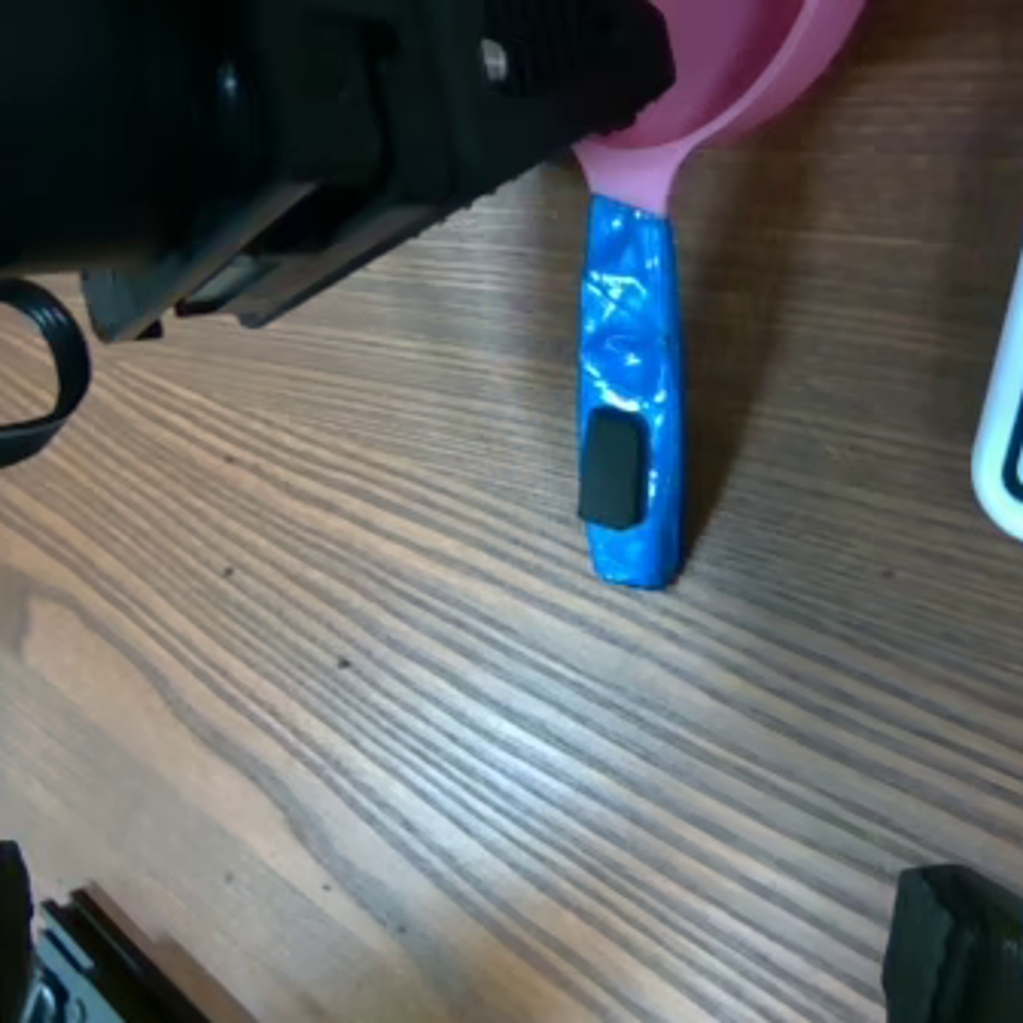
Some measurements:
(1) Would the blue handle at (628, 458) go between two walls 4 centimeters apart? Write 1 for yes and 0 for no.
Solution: 1
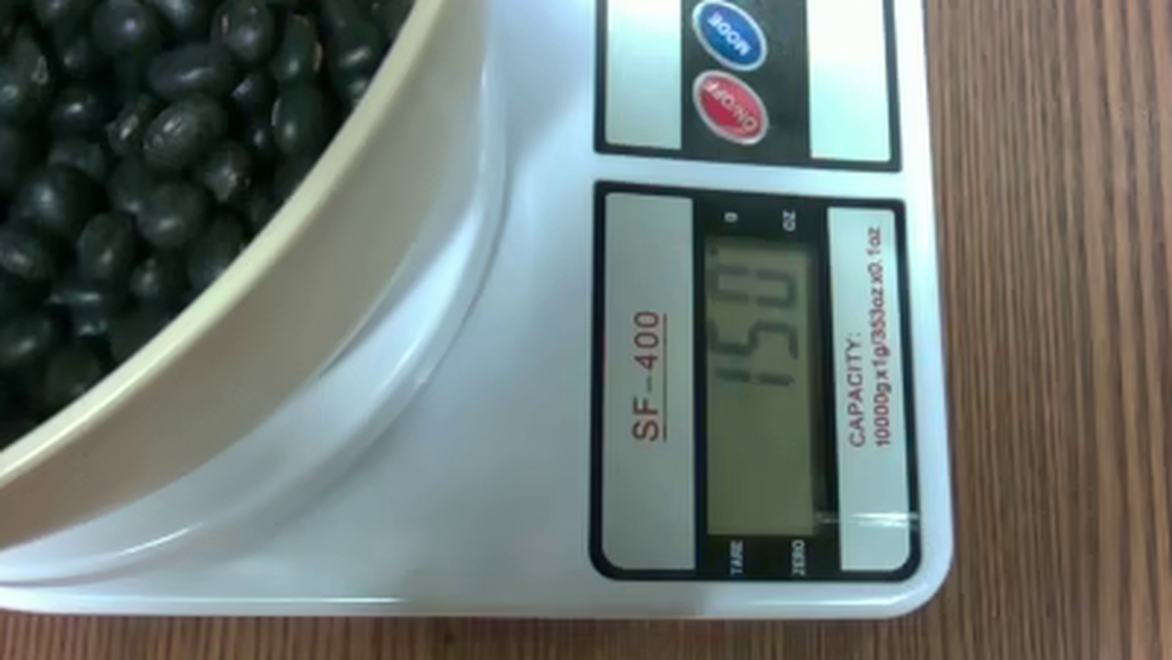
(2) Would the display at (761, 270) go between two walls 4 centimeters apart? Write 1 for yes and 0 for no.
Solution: 1
